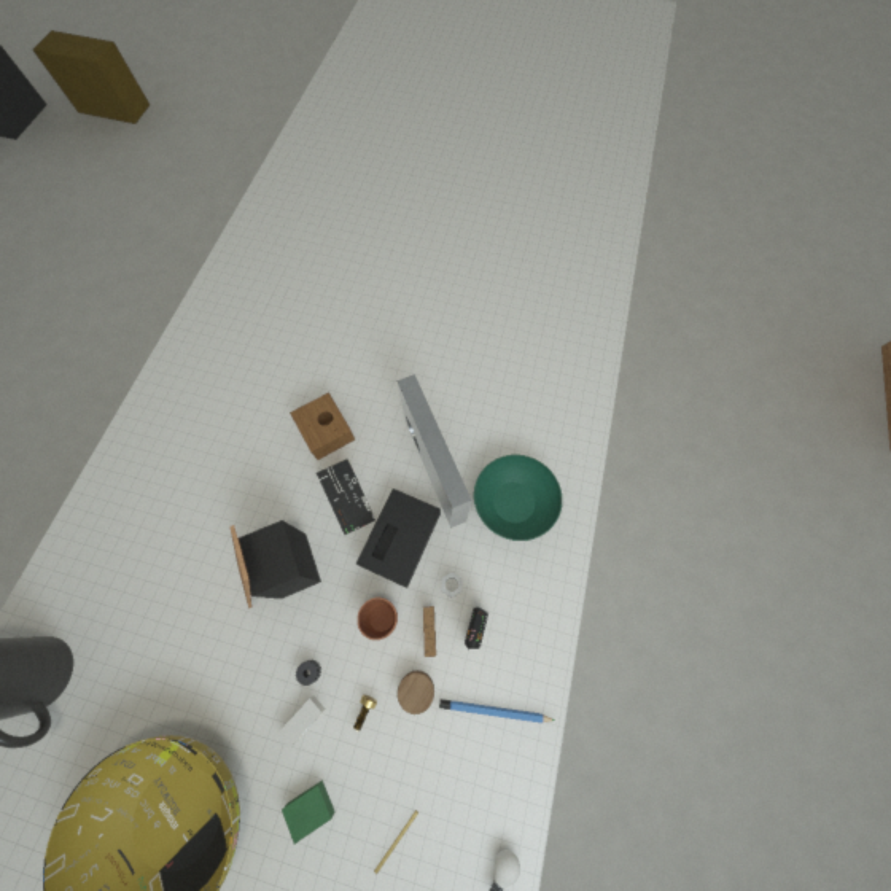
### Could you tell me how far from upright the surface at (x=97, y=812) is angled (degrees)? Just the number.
37

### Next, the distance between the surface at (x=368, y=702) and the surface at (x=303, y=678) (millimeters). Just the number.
79

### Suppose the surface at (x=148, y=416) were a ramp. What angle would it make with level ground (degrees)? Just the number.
0

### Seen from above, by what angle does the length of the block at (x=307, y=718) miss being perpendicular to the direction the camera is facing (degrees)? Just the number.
47

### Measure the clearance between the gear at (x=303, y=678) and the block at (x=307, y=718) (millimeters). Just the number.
13

